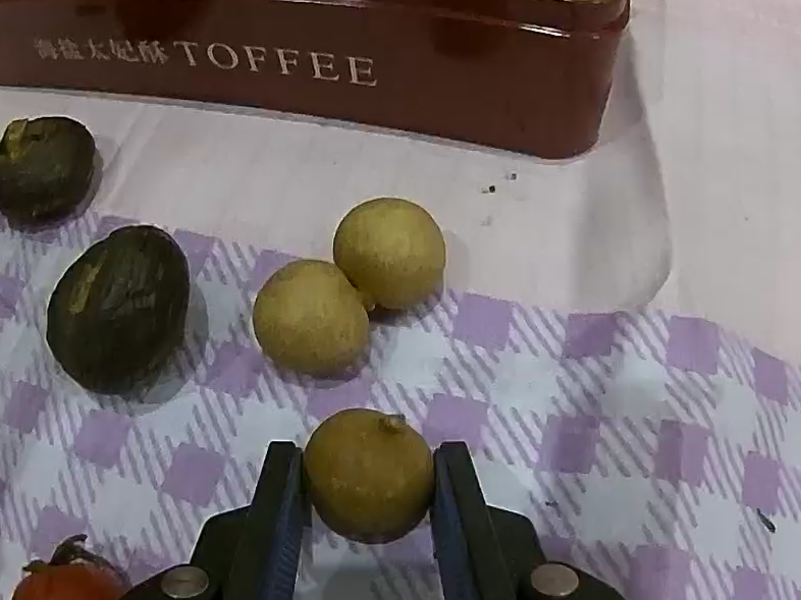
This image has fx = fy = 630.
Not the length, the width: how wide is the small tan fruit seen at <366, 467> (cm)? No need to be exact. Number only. 2
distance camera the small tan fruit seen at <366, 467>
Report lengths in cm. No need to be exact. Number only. 11
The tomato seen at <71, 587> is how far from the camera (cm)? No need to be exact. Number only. 10
